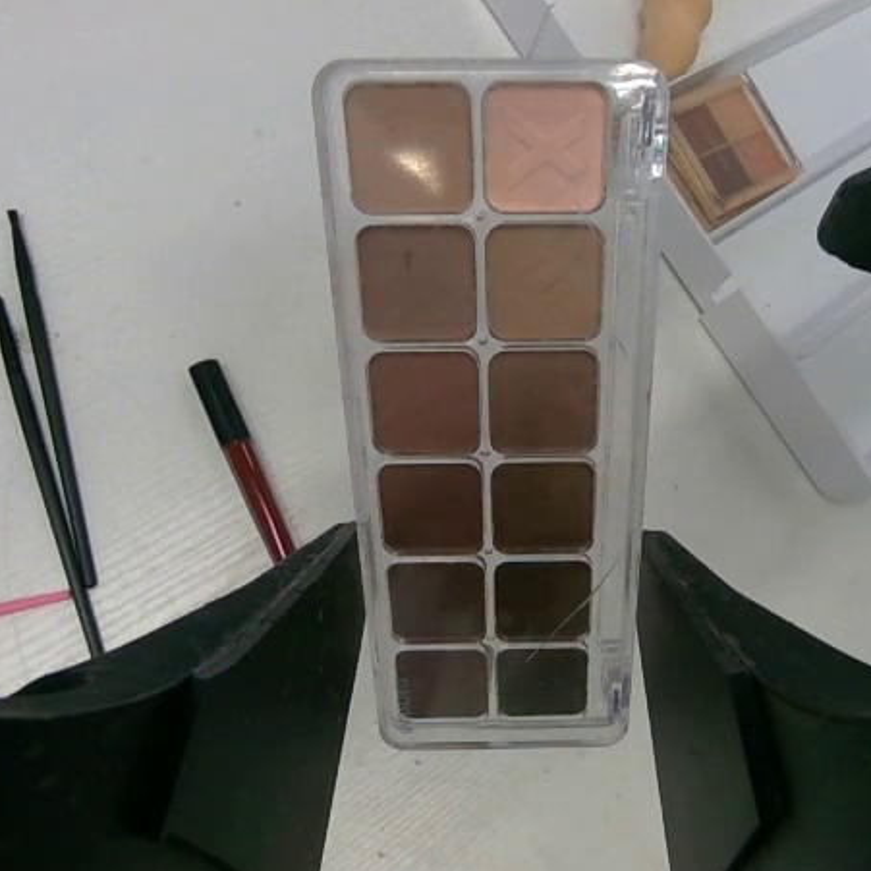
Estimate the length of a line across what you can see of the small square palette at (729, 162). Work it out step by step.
Real size ~ 7.3 cm
Edge pixels: (687, 91), (755, 205)
Size in the image = sqrt((755 - 687)**2 + (205 - 91)**2) = 133 px
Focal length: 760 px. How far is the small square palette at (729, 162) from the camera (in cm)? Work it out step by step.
Depth = focal length * real size / size in the image = 760 * 7.3 / 133 = 41.7 cm
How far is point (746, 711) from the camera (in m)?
0.073
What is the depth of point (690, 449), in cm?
39.8
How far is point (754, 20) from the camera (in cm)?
46.1
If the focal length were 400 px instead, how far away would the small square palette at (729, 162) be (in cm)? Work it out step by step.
Depth = focal length * real size / size in the image = 400 * 7.3 / 133 = 22.0 cm
